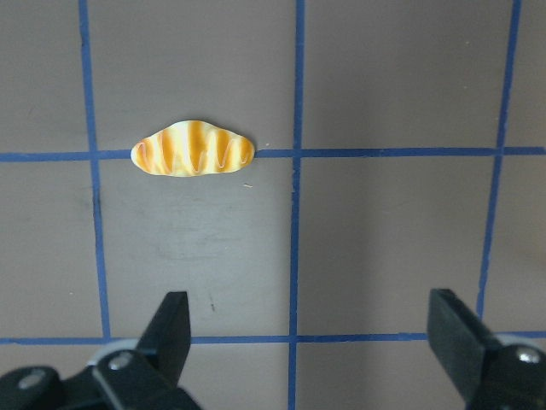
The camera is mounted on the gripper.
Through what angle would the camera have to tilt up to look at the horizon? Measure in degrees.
81
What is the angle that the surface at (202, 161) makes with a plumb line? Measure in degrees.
75
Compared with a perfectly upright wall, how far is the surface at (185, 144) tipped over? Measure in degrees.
83
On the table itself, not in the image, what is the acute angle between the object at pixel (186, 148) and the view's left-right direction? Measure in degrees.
6
